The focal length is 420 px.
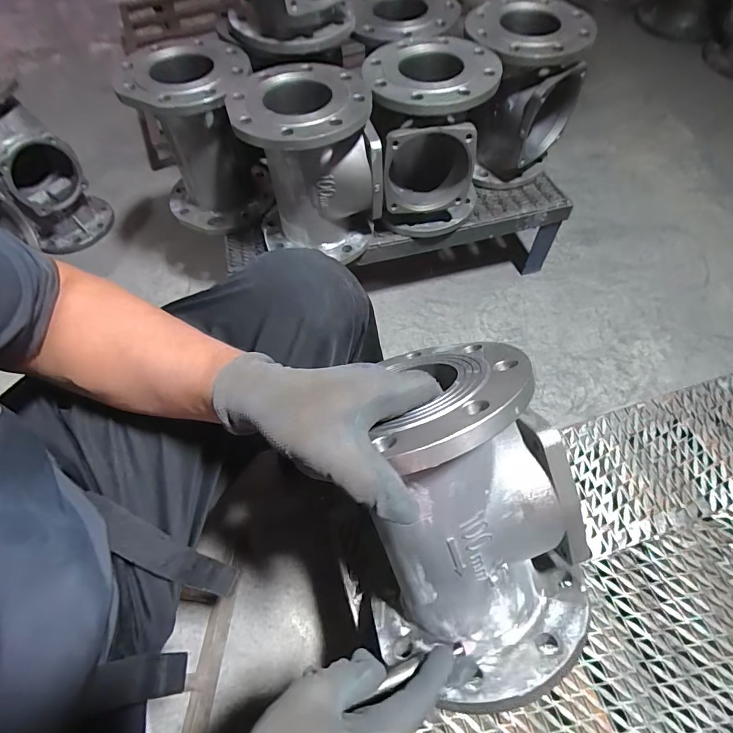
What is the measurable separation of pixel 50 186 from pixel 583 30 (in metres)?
1.194

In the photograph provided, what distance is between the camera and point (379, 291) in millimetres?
1006

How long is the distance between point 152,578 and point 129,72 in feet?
2.356

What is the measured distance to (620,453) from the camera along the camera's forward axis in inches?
23.07

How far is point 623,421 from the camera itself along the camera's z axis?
606mm

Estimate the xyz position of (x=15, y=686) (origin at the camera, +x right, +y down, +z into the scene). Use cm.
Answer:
(-19.9, 18.2, 23.7)

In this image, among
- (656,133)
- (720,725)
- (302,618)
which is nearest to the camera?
(720,725)

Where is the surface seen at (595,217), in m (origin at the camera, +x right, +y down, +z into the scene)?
(0.604, -0.394, 1.101)

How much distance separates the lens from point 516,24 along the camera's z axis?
0.728 metres

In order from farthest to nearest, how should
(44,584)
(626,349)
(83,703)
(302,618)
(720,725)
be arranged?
(626,349) > (302,618) > (720,725) > (83,703) > (44,584)

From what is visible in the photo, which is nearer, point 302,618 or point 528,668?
point 528,668

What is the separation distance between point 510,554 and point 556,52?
75.3cm

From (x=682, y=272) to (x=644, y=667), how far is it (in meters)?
0.902

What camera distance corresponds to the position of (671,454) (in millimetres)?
585

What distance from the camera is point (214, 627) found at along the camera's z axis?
0.667 m

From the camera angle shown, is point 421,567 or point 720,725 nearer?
point 421,567

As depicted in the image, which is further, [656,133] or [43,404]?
[656,133]

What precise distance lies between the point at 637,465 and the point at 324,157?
0.629 metres

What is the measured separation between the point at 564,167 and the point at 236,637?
1379 mm

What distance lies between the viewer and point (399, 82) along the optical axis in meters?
0.603

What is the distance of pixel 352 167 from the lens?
633 millimetres

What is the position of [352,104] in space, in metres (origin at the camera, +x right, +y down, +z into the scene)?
(-0.021, -0.380, 0.605)

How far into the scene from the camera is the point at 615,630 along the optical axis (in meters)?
0.488
